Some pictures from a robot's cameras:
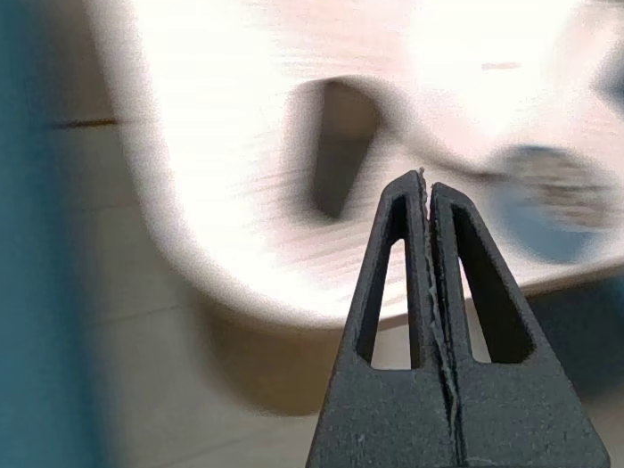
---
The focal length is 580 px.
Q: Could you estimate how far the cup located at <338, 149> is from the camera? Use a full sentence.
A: The distance from the camera to the cup located at <338, 149> is 491 mm.
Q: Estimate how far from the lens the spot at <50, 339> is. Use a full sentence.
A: The distance between the lens and the spot at <50, 339> is 769 mm.
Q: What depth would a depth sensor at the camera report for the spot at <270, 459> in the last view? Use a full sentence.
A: The range from the camera to the spot at <270, 459> in the last view is 1154 mm.
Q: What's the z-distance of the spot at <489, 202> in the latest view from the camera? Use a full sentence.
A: The depth of the spot at <489, 202> in the latest view is 608 mm.
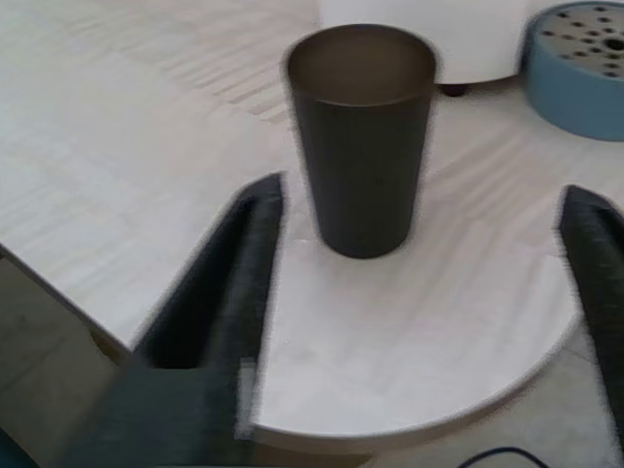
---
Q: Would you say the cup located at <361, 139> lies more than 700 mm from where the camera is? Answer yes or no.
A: no
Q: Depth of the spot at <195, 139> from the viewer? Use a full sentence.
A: The z-distance from the camera to the spot at <195, 139> is 478 mm.
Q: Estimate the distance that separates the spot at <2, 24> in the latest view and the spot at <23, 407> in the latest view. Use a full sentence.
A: The spot at <23, 407> in the latest view lies at a distance from the spot at <2, 24> in the latest view of about 867 mm.
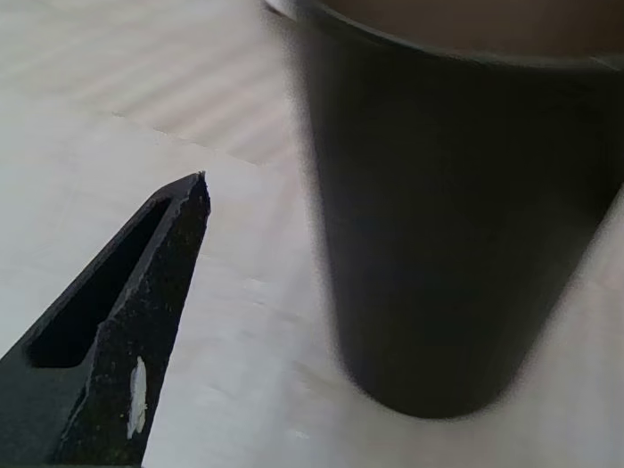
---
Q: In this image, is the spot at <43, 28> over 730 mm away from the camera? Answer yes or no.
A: no
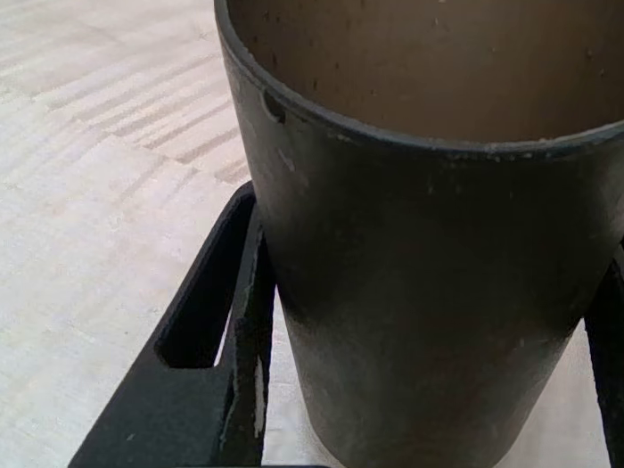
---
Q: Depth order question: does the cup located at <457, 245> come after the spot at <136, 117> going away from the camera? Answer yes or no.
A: no
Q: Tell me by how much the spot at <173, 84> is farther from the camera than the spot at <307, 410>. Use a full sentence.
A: Taking the spot at <307, 410> as the reference, the spot at <173, 84> is farther away by 165 mm.
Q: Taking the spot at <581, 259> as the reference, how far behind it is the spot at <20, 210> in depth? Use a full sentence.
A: Taking the spot at <581, 259> as the reference, the spot at <20, 210> is farther away by 179 mm.
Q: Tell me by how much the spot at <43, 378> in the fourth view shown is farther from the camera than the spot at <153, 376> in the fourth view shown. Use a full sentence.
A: Depth-wise, the spot at <43, 378> in the fourth view shown exceeds the spot at <153, 376> in the fourth view shown by 112 mm.
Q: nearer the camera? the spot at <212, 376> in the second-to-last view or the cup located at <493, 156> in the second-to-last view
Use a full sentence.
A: Of the spot at <212, 376> in the second-to-last view and the cup located at <493, 156> in the second-to-last view, the lower depth value goes to the cup located at <493, 156> in the second-to-last view.
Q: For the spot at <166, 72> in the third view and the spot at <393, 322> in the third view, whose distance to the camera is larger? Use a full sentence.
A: Of the spot at <166, 72> in the third view and the spot at <393, 322> in the third view, the more distant from the viewpoint is the spot at <166, 72> in the third view.
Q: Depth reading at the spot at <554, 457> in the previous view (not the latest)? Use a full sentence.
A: The distance from the camera to the spot at <554, 457> in the previous view (not the latest) is 167 mm.
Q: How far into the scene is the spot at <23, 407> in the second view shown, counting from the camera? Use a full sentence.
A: From where the picture was taken, the spot at <23, 407> in the second view shown is about 1251 mm away.
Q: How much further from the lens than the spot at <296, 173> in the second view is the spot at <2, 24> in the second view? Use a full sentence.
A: The additional distance from the camera to the spot at <2, 24> in the second view, beyond the spot at <296, 173> in the second view, is 221 mm.
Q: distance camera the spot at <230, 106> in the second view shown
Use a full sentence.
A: The depth of the spot at <230, 106> in the second view shown is 507 mm.
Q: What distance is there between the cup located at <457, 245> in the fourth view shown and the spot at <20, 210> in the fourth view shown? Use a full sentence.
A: The 3D distance between the cup located at <457, 245> in the fourth view shown and the spot at <20, 210> in the fourth view shown comes to 241 mm.
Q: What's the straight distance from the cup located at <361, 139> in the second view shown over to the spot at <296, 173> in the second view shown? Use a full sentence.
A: Taking depth into account, the cup located at <361, 139> in the second view shown and the spot at <296, 173> in the second view shown are 140 mm apart.
